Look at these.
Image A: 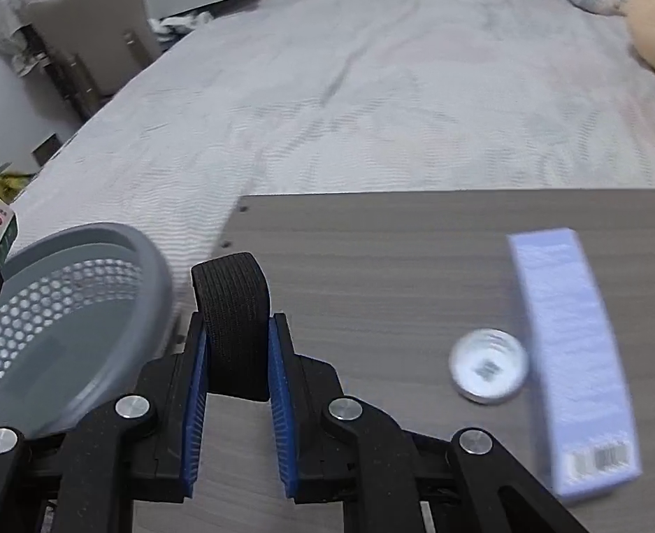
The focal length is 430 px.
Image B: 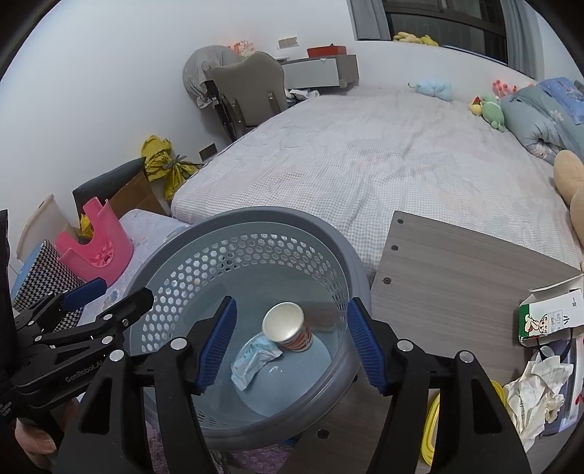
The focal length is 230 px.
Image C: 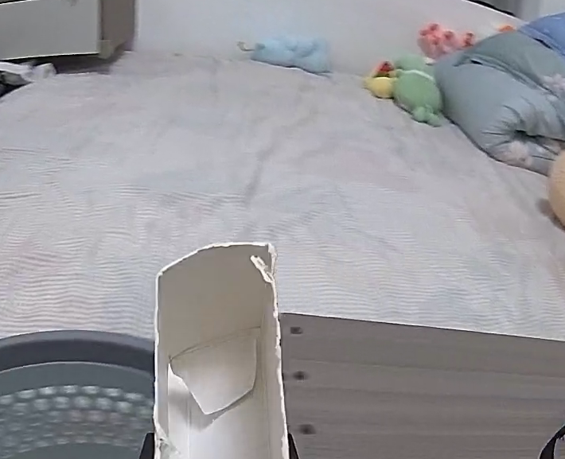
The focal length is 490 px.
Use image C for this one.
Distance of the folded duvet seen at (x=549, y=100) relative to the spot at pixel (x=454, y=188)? 0.49 m
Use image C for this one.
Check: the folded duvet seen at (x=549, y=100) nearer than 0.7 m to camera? No
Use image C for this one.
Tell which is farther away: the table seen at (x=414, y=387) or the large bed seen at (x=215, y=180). The large bed
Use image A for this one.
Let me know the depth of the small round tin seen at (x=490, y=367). 0.22 m
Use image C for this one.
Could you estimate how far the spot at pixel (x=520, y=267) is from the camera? 0.69 m
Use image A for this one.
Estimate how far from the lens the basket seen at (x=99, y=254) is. 0.37 m
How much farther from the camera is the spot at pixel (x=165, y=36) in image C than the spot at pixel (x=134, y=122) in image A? 0.83 m
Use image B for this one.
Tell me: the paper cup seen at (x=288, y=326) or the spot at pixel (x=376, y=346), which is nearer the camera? The spot at pixel (x=376, y=346)
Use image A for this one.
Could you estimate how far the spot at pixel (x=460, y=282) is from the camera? 0.26 m
